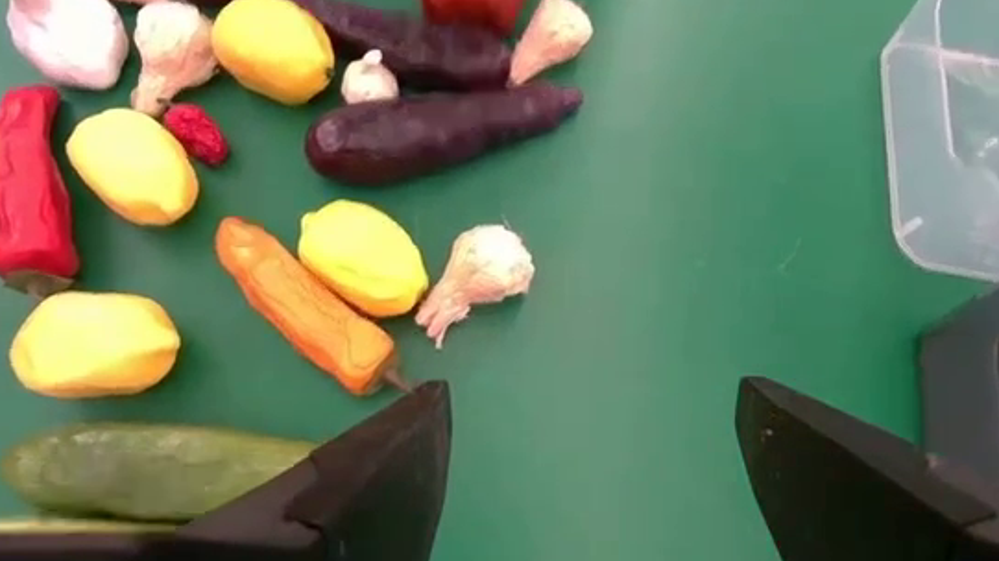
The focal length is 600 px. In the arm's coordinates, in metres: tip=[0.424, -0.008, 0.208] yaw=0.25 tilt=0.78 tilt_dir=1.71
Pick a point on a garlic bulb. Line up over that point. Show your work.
Garlic bulb: pixel (486, 275)
Spot straight below the gripper: (503, 518)
Offset right in the picture ≈ -0.013 m
Offset up in the picture ≈ 0.117 m
Picture right, in the arm's axes = (cos(yaw), sin(yaw)) = (cos(0.25), sin(0.25)) = (0.969, 0.247)
Picture up, in the arm's axes = (-sin(yaw), cos(yaw)) = (-0.247, 0.969)
Move = offset right × picture right + offset up × picture up = -0.013 × (0.969, 0.247) + 0.117 × (-0.247, 0.969) = (-0.041, 0.110) m
Target = tip + move = (0.424, -0.008) + (-0.041, 0.110) = (0.383, 0.102) m
Length of the move = √((-0.041)² + 0.110²) = 0.117 m
Lined up before moving (within 0.02 m)? 0.117 ≥ 0.02, so no
